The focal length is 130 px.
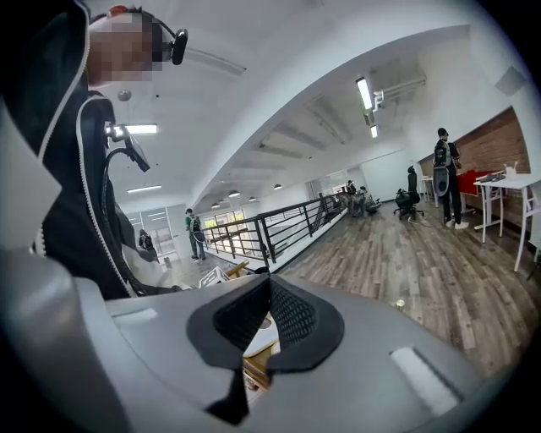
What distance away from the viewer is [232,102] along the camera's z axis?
194.5 cm

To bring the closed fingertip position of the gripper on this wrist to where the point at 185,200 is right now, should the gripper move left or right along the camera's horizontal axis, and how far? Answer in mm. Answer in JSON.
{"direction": "left", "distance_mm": 3694}

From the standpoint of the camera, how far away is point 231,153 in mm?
2139

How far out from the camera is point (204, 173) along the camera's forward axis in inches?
136.55

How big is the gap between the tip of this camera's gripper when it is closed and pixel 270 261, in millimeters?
2369

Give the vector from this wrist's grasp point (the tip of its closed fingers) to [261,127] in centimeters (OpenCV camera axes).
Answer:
(-11.0, -117.5, 142.3)

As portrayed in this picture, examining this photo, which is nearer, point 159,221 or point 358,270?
point 358,270

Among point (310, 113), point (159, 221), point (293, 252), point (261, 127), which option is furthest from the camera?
point (159, 221)

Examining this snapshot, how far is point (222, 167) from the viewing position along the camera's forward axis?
2440mm

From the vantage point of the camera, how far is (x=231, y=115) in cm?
204.1

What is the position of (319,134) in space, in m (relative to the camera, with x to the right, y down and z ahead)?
(2.000, -3.104, 4.504)

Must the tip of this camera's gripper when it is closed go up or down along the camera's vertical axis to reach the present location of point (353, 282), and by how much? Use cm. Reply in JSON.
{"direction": "down", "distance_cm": 77.1}

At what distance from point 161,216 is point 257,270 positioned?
5142mm

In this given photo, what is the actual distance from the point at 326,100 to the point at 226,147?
9.490ft

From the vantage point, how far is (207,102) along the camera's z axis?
2.06m

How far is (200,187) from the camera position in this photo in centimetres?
380.8

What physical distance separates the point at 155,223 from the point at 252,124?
5.44 m

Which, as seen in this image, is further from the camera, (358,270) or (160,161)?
(160,161)

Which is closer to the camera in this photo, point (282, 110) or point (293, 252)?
point (282, 110)

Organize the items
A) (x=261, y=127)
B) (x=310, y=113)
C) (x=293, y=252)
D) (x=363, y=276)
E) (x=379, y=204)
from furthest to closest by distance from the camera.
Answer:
(x=379, y=204)
(x=310, y=113)
(x=293, y=252)
(x=261, y=127)
(x=363, y=276)

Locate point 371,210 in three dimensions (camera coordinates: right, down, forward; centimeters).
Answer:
(354.5, -2.8, 378.8)

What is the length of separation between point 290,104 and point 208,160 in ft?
8.89

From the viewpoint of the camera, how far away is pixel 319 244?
108.72 inches

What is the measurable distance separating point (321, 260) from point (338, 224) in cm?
240.1

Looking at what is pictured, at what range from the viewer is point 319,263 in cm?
192.7

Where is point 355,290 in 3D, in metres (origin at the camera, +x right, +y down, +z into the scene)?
(0.897, 0.840, 1.070)

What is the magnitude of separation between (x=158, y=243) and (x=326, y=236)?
6.21 meters
